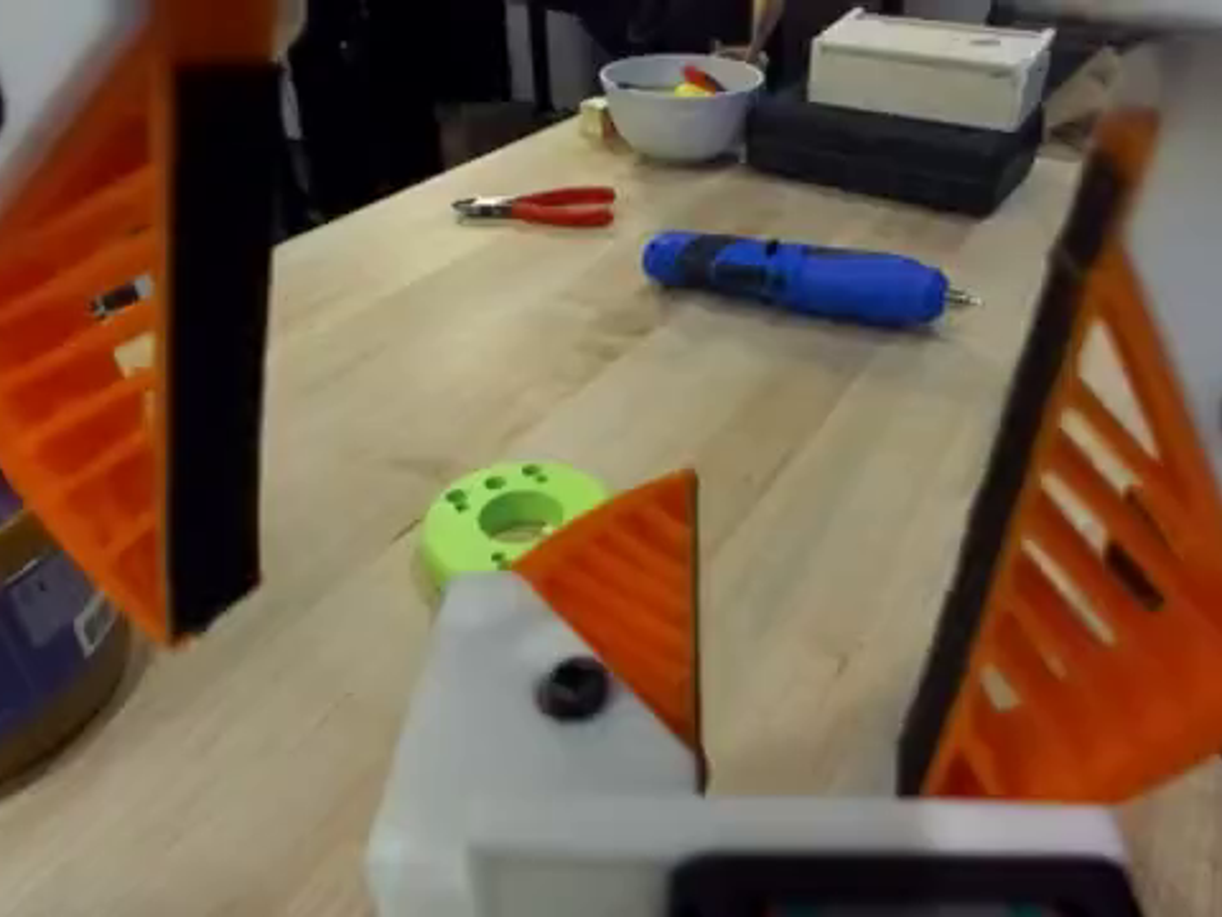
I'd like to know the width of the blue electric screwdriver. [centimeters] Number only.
4.6
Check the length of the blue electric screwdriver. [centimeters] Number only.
21.1
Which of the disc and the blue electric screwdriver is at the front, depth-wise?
disc
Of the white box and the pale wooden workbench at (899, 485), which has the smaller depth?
pale wooden workbench
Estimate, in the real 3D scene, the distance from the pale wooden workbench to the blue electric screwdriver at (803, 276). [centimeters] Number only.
18.8
